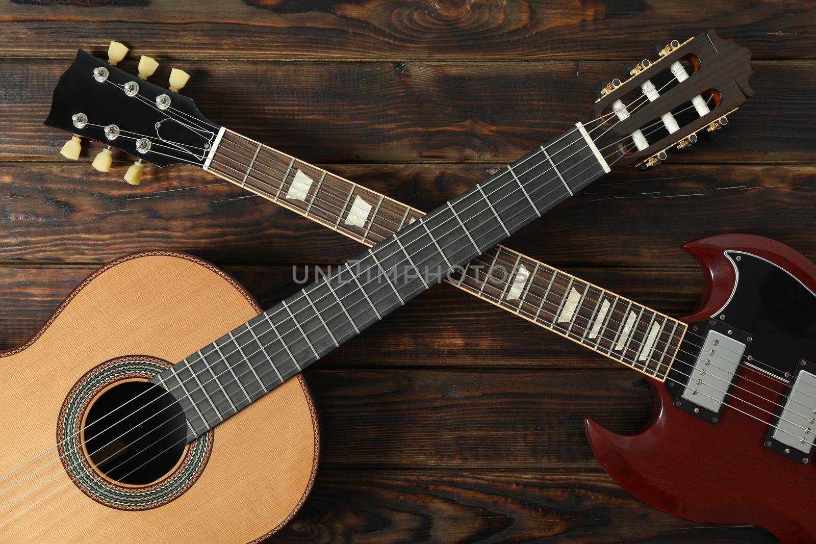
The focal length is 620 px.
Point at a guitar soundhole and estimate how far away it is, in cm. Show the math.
Location: (134, 433)
Edge pixels: (110, 387), (159, 478)
Size in the image = √((159 − 110)² + (478 − 387)²) = 103 px
Physical size ≈ 9.2 cm
Distance = focal length × physical size / size in the image = 620 × 9.2 / 103 = 55.4 cm
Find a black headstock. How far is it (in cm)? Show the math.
Location: (130, 113)
Edge pixels: (56, 85), (211, 146)
Size in the image = √((211 − 56)² + (146 − 85)²) = 167 px
Physical size ≈ 13.8 cm
Distance = focal length × physical size / size in the image = 620 × 13.8 / 167 = 51.2 cm
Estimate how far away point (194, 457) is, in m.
0.53
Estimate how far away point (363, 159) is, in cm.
60.4
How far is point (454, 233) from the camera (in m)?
0.53
